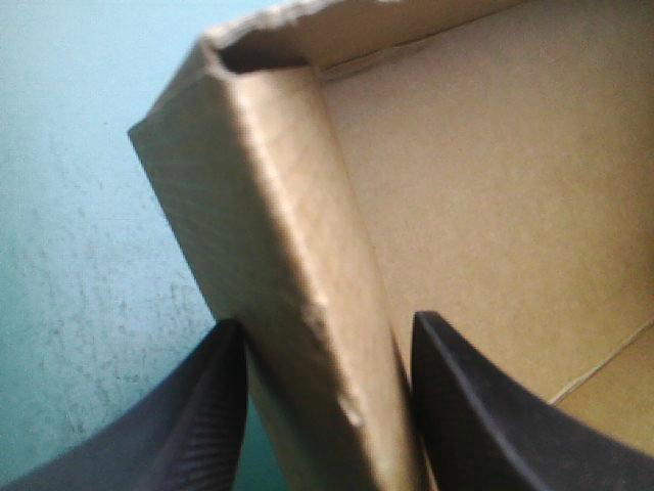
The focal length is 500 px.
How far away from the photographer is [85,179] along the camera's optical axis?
36.3 cm

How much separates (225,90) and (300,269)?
0.099 ft

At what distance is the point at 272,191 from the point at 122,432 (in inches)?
1.62

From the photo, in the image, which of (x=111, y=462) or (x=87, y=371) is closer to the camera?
(x=111, y=462)

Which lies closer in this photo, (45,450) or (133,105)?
(45,450)

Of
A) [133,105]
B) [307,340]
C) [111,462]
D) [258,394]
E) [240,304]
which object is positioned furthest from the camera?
[133,105]

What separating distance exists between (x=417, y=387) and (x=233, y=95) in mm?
75

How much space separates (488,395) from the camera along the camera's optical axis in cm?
8.1

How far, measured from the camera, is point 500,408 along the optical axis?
7.7 cm

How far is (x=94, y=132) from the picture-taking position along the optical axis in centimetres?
38.4

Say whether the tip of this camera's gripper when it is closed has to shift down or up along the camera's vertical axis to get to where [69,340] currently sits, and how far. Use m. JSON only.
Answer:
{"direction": "down", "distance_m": 0.041}

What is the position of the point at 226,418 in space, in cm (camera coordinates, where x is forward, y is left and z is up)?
(9.6, 1.8, -3.7)

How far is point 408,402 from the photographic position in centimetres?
11.4

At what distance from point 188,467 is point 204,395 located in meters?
0.013

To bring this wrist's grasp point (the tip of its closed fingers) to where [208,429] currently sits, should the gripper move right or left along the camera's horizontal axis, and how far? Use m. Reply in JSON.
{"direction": "left", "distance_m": 0.021}

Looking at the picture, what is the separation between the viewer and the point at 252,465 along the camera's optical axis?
308 millimetres

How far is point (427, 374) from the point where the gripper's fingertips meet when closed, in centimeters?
2.6

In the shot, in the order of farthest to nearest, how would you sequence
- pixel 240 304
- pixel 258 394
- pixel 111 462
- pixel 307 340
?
pixel 258 394
pixel 240 304
pixel 307 340
pixel 111 462

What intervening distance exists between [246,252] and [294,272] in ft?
0.060

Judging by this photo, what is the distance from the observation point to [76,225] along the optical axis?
34.4cm

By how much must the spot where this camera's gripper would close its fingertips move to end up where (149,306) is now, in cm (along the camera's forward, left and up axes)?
(21.5, 11.6, -2.5)

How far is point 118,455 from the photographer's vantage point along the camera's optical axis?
0.220 feet

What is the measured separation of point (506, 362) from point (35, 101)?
365mm

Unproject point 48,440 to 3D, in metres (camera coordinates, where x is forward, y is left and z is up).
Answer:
(0.279, 0.150, -0.121)

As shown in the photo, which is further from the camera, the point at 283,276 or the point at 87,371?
the point at 87,371

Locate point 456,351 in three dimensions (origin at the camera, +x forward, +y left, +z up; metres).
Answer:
(0.096, -0.025, -0.025)

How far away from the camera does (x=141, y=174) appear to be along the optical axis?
1.254ft
